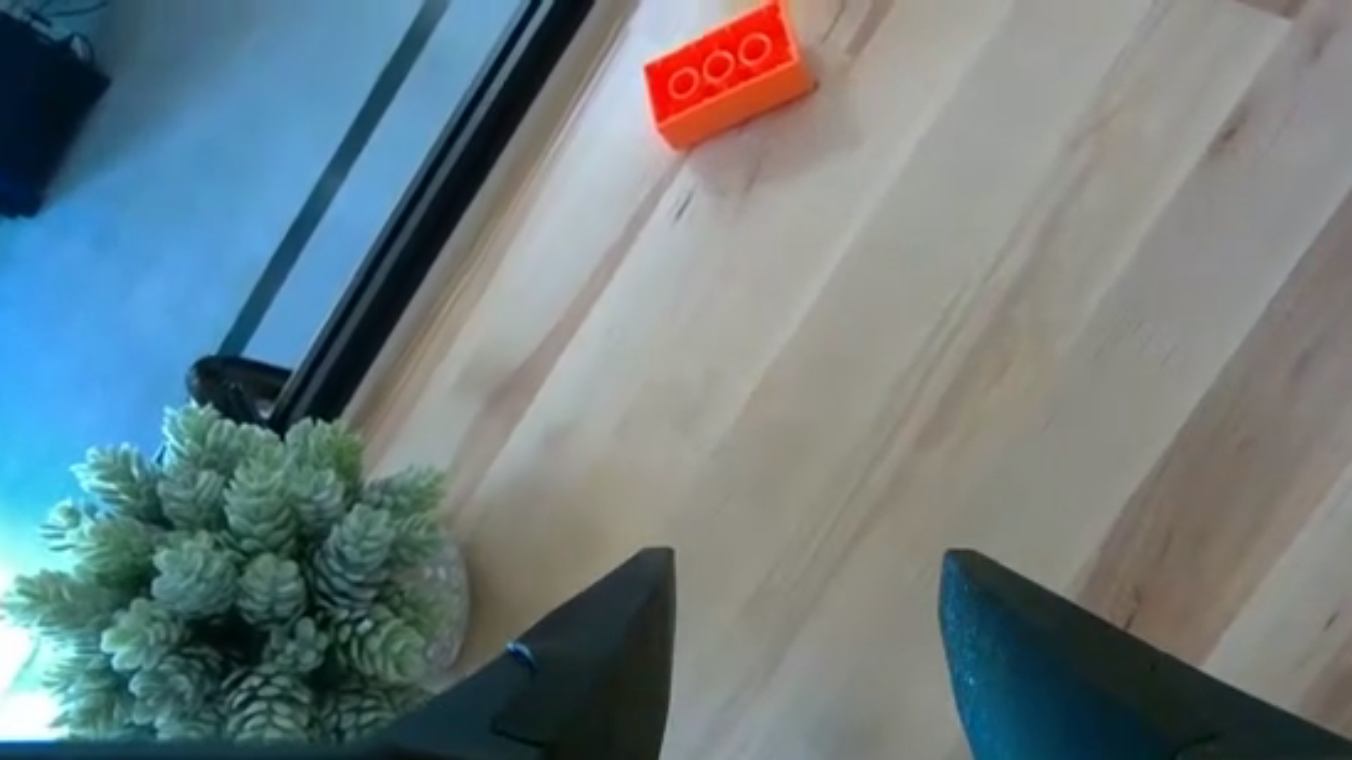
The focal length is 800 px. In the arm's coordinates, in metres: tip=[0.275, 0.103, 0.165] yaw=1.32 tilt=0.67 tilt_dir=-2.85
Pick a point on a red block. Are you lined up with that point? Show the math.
Red block: pixel (724, 70)
Spot straight below the gripper: (981, 610)
Gap right in the image ~ -0.087 m
Gap up in the image ~ 0.219 m
Image right, in the arm's axes = (cos(yaw), sin(yaw)) = (cos(1.32), sin(1.32)) = (0.248, 0.969)
Image up, in the arm's axes = (-sin(yaw), cos(yaw)) = (-0.969, 0.248)
Move = gap right * image right + gap up * image up = -0.087 * (0.248, 0.969) + 0.219 * (-0.969, 0.248) = (-0.234, -0.030) m
Goal = tip + move = (0.275, 0.103) + (-0.234, -0.030) = (0.041, 0.073) m
Length of the move = sqrt((-0.234)**2 + (-0.030)**2) = 0.236 m
Lined up (within 0.02 m)? 0.236 >= 0.02, so no
